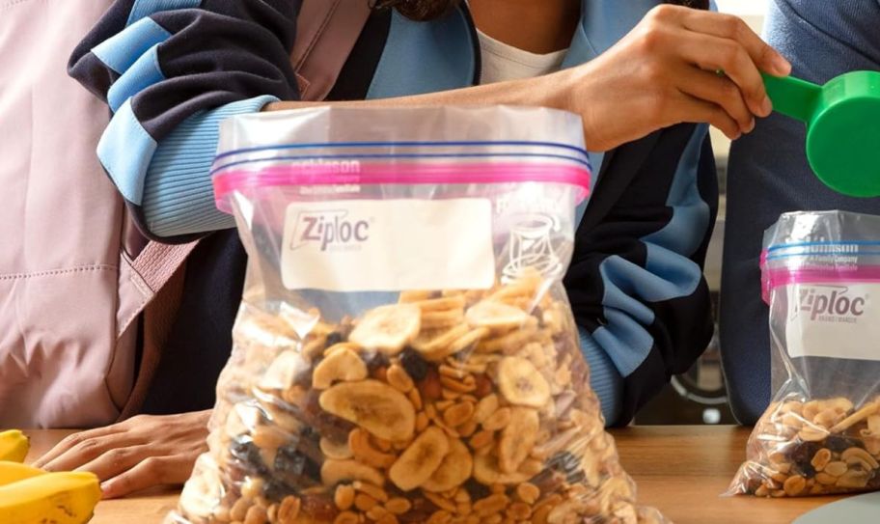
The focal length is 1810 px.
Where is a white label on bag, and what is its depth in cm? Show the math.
Position in the image: (389, 245)
Opposite edges: (283, 247), (491, 243)
Size in pixels = √((491 − 283)² + (247 − 243)²) = 208 px
Real size ≈ 14.0 cm
Distance from the camera = focal length × real size / size in pixels = 1810 × 14.0 / 208 = 121.8 cm
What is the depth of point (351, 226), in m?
1.21
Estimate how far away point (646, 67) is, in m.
1.52
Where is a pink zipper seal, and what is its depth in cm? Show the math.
Position in the image: (398, 177)
Opposite edges: (213, 179), (590, 174)
Size in pixels = √((590 − 213)² + (179 − 174)²) = 377 px
Real size ≈ 25.6 cm
Distance from the camera = focal length × real size / size in pixels = 1810 × 25.6 / 377 = 122.9 cm
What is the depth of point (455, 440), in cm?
117.6
